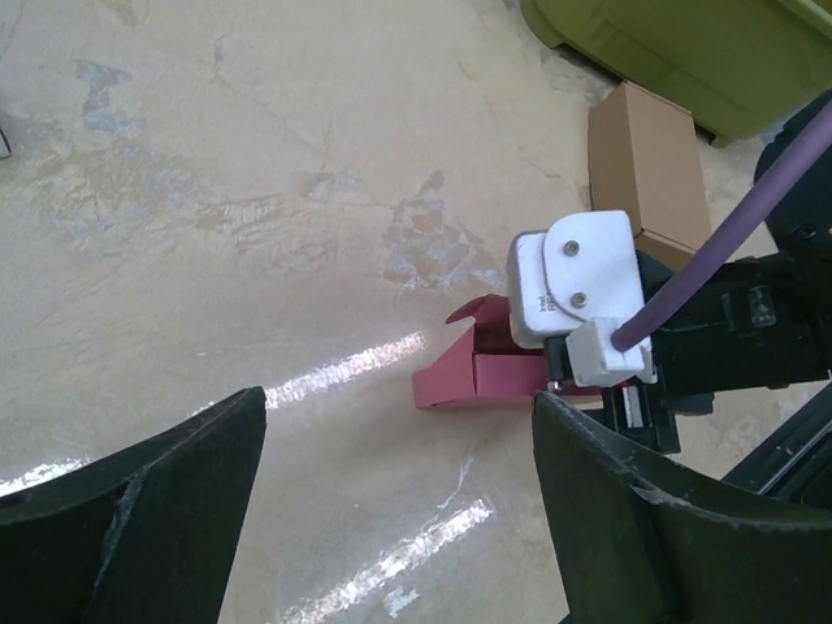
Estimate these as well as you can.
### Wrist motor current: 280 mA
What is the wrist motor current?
The wrist motor current is 280 mA.

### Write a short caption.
Robot equipment and several containers on a worn, shiny floor.

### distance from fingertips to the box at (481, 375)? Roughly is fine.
5 inches

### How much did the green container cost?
Can't tell from the photo.

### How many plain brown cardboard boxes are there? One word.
One

